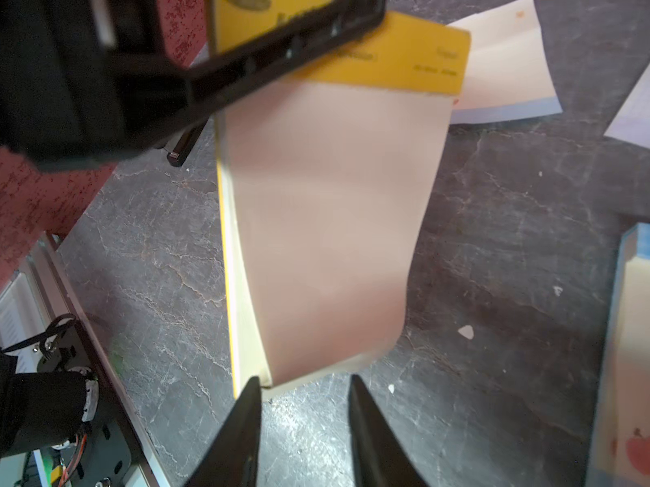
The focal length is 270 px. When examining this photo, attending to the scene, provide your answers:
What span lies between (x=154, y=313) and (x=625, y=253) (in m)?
0.390

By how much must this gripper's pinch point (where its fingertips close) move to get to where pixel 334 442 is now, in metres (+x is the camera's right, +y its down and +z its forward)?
(0.014, 0.084, 0.103)

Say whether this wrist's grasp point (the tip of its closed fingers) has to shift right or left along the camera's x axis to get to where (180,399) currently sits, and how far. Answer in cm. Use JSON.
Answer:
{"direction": "left", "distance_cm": 12.9}

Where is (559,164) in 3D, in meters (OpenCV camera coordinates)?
(0.168, -0.054, 0.212)

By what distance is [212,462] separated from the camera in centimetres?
6.1

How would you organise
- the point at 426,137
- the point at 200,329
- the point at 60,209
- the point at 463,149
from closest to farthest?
1. the point at 426,137
2. the point at 463,149
3. the point at 200,329
4. the point at 60,209

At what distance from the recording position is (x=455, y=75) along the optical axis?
0.103 meters

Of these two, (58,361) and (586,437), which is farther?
(58,361)

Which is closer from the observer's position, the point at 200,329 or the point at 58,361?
the point at 200,329

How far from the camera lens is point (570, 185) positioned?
205 millimetres

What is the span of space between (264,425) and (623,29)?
0.402 m

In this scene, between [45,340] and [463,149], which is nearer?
[463,149]

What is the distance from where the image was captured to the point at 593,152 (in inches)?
8.16

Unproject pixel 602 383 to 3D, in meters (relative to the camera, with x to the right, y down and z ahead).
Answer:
(0.153, 0.072, 0.167)

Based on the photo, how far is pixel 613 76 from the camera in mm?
220

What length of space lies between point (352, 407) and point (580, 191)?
0.216 metres

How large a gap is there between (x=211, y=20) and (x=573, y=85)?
28.0 centimetres

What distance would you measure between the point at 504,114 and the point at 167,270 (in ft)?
1.179

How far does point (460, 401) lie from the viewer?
185mm

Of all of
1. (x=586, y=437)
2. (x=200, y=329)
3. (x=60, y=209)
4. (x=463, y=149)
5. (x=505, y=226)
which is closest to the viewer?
(x=586, y=437)

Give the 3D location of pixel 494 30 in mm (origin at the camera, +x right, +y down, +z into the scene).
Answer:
(154, -184, 262)

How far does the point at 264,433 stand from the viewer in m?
0.216

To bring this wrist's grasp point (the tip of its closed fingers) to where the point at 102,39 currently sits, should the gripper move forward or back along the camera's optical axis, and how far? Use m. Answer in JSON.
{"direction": "back", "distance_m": 0.057}

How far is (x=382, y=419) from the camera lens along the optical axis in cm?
7.6

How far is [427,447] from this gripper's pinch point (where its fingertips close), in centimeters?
13.4

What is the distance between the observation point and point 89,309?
1.075ft

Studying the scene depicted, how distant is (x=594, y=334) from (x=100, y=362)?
439 millimetres
